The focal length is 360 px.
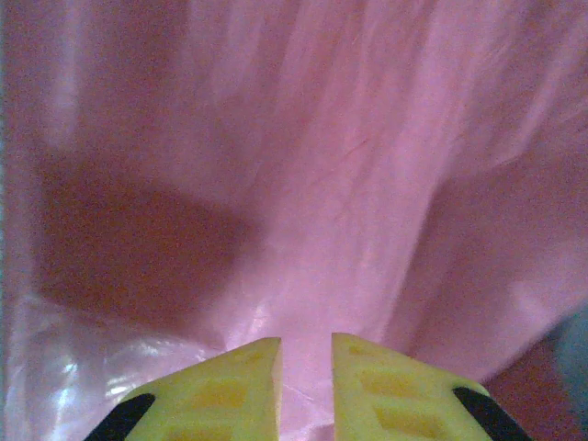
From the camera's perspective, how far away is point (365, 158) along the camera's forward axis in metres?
0.13

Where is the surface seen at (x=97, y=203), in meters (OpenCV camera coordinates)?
(-0.044, -0.004, 0.079)

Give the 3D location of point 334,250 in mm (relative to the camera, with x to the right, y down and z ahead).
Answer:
(15, 11, 140)

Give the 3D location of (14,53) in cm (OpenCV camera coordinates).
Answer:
(-4.8, -2.9, 6.1)

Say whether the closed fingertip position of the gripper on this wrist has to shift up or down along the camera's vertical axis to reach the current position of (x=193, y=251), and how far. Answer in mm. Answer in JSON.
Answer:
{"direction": "up", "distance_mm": 26}

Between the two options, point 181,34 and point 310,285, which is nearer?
point 181,34

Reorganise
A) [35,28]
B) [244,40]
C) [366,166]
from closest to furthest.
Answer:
[35,28] → [244,40] → [366,166]

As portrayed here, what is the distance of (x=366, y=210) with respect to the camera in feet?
0.47

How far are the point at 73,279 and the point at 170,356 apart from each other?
41 mm

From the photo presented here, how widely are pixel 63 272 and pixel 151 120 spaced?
0.04m

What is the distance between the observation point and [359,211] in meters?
0.14

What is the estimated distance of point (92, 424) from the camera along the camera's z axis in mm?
101

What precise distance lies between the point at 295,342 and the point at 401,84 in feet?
0.35

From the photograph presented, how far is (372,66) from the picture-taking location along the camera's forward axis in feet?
0.37

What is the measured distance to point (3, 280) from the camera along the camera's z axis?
2.87 inches

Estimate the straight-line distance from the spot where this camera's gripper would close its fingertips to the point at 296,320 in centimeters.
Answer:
4.9

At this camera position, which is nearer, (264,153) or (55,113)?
(55,113)

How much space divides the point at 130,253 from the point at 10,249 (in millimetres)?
23

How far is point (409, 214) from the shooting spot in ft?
0.53

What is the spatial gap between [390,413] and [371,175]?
0.09 meters

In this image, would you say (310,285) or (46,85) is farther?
(310,285)

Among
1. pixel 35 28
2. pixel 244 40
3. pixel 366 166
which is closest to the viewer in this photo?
pixel 35 28

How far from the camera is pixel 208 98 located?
3.34 inches

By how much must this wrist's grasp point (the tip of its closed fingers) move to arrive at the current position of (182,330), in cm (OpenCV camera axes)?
(-3.6, -0.1, 1.4)

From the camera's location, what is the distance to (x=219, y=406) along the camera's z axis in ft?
0.20

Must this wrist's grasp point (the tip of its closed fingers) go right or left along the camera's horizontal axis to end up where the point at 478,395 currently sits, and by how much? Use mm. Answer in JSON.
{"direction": "right", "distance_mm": 29}

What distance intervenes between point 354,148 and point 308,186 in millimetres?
22
